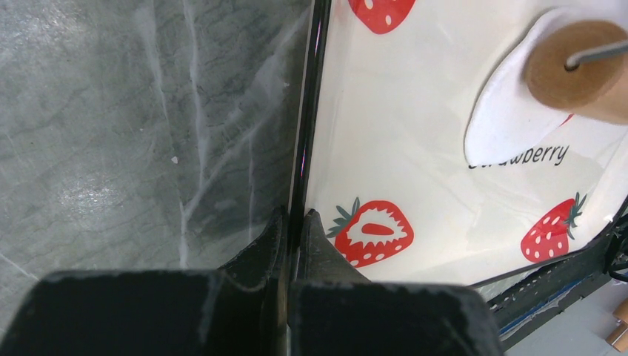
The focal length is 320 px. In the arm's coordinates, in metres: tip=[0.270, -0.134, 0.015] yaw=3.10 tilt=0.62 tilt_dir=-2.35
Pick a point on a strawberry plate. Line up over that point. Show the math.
Strawberry plate: pixel (432, 219)
Going straight down, the gripper lands at: (294, 210)
Gap right in the image ≈ 0.094 m
Gap up in the image ≈ -0.029 m
Image right, in the arm's axes = (cos(yaw), sin(yaw)) = (cos(3.10), sin(3.10)) = (-0.999, 0.042)
Image up, in the arm's axes = (-sin(yaw), cos(yaw)) = (-0.042, -0.999)
Move = gap right × image right + gap up × image up = 0.094 × (-0.999, 0.042) + (-0.029) × (-0.042, -0.999) = (-0.093, 0.033) m
Target = tip + move = (0.270, -0.134) + (-0.093, 0.033) = (0.177, -0.101) m
Length of the move = √((-0.093)² + 0.033²) = 0.099 m
Lined up already (within 0.02 m)? 0.099 ≥ 0.02, so no
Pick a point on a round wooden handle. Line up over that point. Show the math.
Round wooden handle: pixel (585, 90)
Going straight down, the gripper lands at: (294, 210)
Gap right in the image ≈ 0.132 m
Gap up in the image ≈ 0.056 m
Image right, in the arm's axes = (cos(yaw), sin(yaw)) = (cos(3.10), sin(3.10)) = (-0.999, 0.042)
Image up, in the arm's axes = (-sin(yaw), cos(yaw)) = (-0.042, -0.999)
Move = gap right × image right + gap up × image up = 0.132 × (-0.999, 0.042) + 0.056 × (-0.042, -0.999) = (-0.134, -0.050) m
Target = tip + move = (0.270, -0.134) + (-0.134, -0.050) = (0.136, -0.184) m
Length of the move = √((-0.134)² + (-0.050)²) = 0.143 m
Lined up already (within 0.02 m)? 0.143 ≥ 0.02, so no
